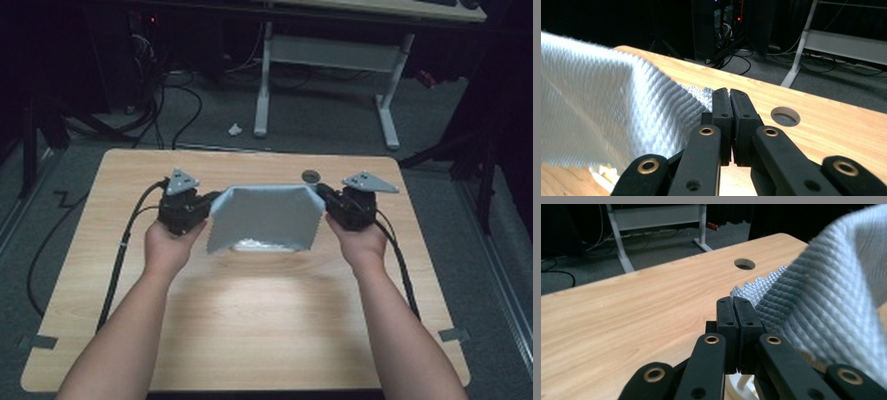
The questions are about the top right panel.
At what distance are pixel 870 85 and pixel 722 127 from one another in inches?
69.50

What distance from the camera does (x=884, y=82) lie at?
4.497ft

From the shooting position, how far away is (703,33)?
1.522 metres

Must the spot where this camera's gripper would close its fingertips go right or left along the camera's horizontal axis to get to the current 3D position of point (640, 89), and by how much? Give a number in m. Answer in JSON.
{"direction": "left", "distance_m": 0.048}

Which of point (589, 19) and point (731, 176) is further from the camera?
point (589, 19)

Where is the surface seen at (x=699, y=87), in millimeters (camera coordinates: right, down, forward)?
(-29, -23, 385)

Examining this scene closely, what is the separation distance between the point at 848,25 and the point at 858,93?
557 millimetres

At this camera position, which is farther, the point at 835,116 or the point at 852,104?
the point at 852,104

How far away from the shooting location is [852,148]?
10.12 inches

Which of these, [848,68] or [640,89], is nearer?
[640,89]

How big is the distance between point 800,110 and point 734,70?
51.72 inches

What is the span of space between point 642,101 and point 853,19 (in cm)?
181.2

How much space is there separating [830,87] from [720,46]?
3.231 ft

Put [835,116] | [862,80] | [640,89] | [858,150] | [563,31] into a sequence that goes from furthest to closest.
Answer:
[862,80]
[563,31]
[835,116]
[858,150]
[640,89]

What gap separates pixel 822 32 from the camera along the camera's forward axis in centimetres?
124.8

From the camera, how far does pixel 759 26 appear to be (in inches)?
59.46

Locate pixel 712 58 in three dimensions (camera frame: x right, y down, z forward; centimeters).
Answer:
(-0.5, -35.7, 160.9)

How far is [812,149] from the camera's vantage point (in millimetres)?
258

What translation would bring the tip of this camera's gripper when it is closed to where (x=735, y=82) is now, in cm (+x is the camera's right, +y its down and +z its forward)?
(4.1, -4.5, 28.4)

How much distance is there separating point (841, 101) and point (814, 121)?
1192mm

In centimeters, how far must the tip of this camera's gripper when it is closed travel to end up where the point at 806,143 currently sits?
21.2

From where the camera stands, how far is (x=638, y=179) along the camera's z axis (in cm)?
5.1

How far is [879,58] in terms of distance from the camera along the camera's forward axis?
1.150m

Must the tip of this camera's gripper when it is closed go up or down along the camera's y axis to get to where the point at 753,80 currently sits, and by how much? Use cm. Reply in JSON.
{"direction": "up", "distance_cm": 4.7}

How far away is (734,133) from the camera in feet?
0.275

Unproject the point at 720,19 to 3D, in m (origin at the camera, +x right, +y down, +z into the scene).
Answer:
(0.064, -0.744, 1.655)

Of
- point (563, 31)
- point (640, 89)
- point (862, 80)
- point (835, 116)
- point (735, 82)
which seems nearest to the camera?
point (640, 89)
